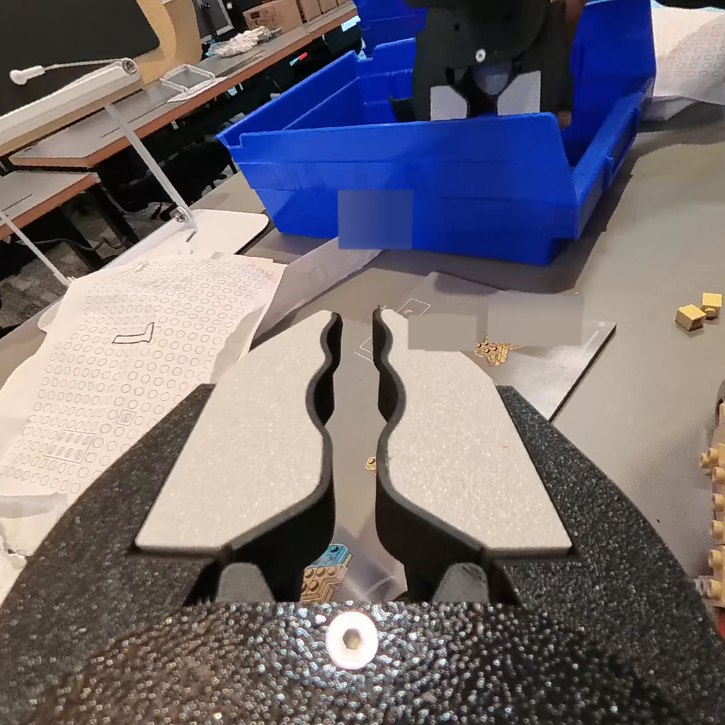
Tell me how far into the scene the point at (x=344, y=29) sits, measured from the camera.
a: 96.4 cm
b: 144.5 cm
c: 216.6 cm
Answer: c
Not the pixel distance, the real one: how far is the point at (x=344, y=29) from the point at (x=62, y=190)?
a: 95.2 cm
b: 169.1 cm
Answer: b
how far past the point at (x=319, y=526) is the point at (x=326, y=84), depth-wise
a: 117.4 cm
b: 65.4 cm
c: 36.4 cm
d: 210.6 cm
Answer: c
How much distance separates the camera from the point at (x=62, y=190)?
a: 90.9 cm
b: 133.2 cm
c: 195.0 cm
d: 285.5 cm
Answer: b
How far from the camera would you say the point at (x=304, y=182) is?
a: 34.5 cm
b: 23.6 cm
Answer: a
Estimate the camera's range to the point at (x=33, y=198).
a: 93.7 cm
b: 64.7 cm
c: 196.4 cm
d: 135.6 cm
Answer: d
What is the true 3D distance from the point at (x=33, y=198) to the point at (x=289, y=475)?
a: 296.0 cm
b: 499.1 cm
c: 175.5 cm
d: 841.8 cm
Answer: c
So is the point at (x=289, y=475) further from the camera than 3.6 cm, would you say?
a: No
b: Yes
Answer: b
